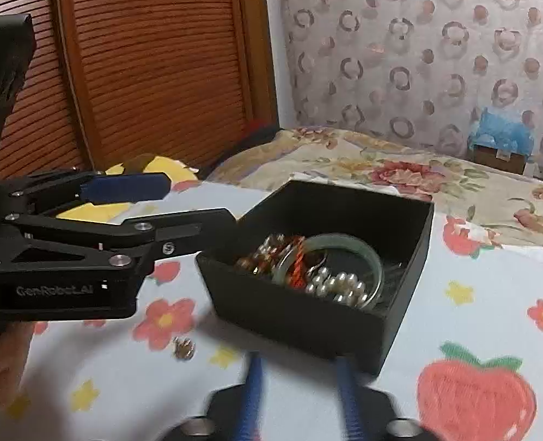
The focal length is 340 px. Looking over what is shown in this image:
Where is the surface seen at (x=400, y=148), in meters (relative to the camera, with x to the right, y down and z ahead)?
(0.531, -0.320, 1.321)

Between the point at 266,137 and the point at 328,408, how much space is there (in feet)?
4.284

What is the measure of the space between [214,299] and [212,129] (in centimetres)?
110.5

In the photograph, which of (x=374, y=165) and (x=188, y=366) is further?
(x=374, y=165)

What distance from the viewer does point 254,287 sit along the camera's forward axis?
194 millimetres

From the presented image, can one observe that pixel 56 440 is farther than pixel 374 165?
No

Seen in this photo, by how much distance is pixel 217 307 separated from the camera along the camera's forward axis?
0.235 m

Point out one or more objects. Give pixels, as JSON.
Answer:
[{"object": "pale green bangle", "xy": [365, 246]}]

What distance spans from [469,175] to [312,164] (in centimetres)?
57.7

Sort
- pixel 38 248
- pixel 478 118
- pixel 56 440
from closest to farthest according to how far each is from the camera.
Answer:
pixel 38 248 < pixel 56 440 < pixel 478 118

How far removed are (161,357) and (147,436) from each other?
0.210 feet

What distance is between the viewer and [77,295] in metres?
0.095

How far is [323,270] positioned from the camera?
23.5 centimetres

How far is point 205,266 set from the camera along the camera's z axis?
0.213m

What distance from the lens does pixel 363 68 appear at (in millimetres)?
1931

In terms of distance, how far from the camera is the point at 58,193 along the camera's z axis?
15.8 cm

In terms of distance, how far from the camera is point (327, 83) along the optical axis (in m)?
2.134

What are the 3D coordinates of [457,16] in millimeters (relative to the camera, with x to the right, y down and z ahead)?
(990, -1229, 1432)
